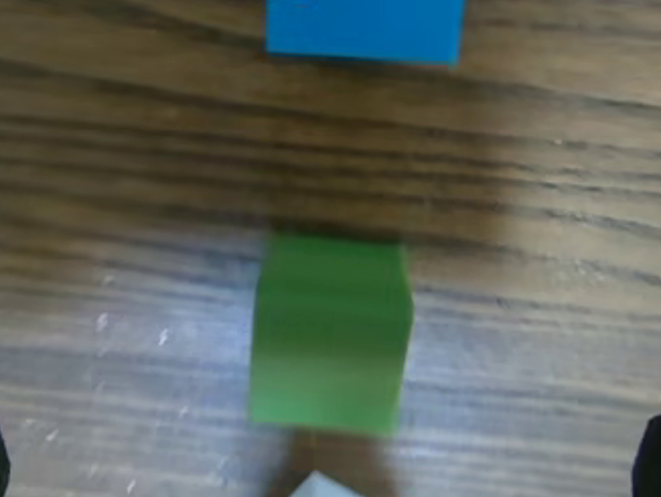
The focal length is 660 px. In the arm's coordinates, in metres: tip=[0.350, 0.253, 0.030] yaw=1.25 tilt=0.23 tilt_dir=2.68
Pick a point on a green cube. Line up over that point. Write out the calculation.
Green cube: pixel (329, 331)
Going straight down, the gripper lands at: (325, 381)
Offset right in the image ≈ 0.001 m
Offset up in the image ≈ 0.010 m
Image right, in the arm's axes = (cos(yaw), sin(yaw)) = (cos(1.25), sin(1.25)) = (0.315, 0.949)
Image up, in the arm's axes = (-sin(yaw), cos(yaw)) = (-0.949, 0.315)
Move = offset right × image right + offset up × image up = 0.001 × (0.315, 0.949) + 0.010 × (-0.949, 0.315) = (-0.009, 0.004) m
New position = tip + move = (0.350, 0.253) + (-0.009, 0.004) = (0.341, 0.257) m
Length of the move = √((-0.009)² + 0.004²) = 0.010 m
Lined up before the move (within 0.02 m)? 0.010 < 0.02, so yes
